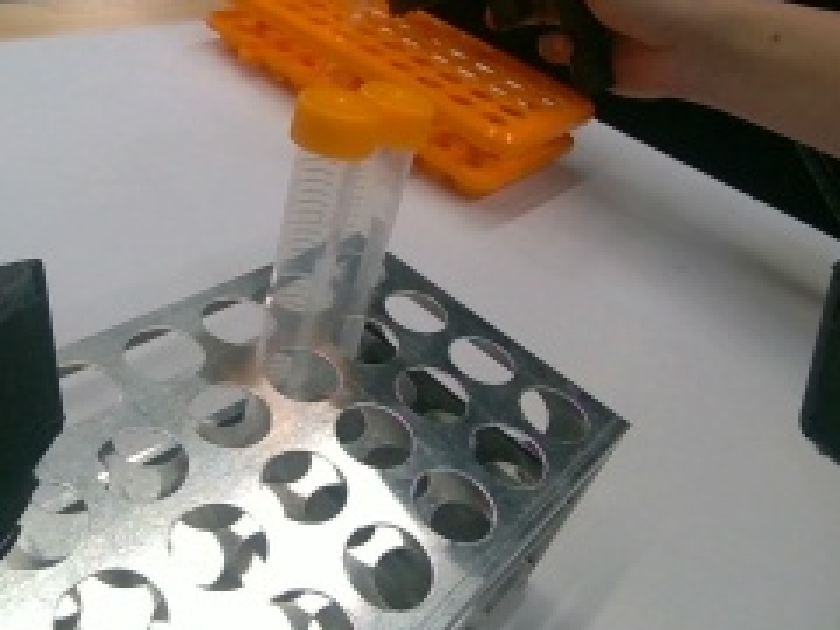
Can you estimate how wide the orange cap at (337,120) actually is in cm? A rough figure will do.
2 cm
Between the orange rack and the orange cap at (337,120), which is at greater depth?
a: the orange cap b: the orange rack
b: the orange rack
